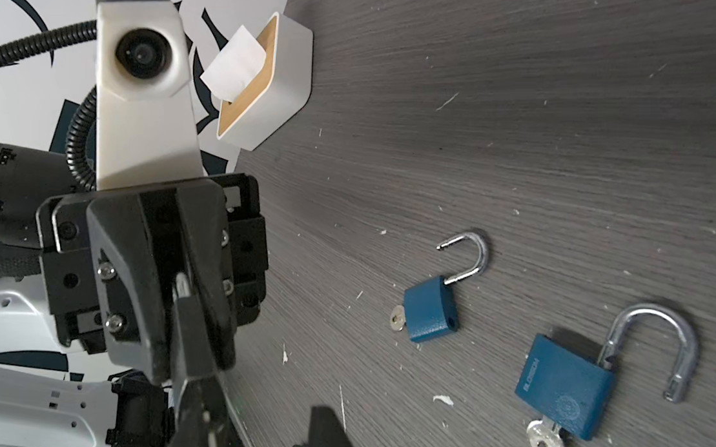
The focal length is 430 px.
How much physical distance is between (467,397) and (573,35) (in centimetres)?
23.0

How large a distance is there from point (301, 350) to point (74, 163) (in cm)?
31.1

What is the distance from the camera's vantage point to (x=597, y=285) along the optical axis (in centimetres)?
27.1

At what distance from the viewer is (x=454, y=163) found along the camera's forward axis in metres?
0.360

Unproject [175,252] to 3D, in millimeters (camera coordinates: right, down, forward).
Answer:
(-69, 10, 153)

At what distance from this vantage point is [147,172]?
0.566 feet

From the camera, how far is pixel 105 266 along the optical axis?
0.504 ft

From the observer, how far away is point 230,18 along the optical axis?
72.3 centimetres

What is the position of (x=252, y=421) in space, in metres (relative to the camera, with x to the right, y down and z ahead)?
(-0.123, 0.208, 0.495)

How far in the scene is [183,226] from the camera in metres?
0.158

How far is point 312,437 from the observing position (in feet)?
0.279

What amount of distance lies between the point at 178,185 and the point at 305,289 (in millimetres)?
315

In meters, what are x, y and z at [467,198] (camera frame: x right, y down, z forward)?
(0.075, -0.019, 0.344)

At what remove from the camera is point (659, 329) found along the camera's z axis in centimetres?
24.8

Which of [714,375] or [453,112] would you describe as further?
[453,112]

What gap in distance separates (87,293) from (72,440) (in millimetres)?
318

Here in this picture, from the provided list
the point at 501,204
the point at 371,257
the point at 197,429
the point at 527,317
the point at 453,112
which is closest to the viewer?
the point at 197,429

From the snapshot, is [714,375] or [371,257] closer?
[714,375]

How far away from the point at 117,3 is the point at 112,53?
17 millimetres

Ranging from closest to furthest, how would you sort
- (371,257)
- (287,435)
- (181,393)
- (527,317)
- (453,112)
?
(181,393) → (527,317) → (453,112) → (371,257) → (287,435)

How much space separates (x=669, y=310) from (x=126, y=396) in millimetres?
464

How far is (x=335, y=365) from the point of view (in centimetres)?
41.2

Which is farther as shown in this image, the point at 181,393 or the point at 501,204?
the point at 501,204
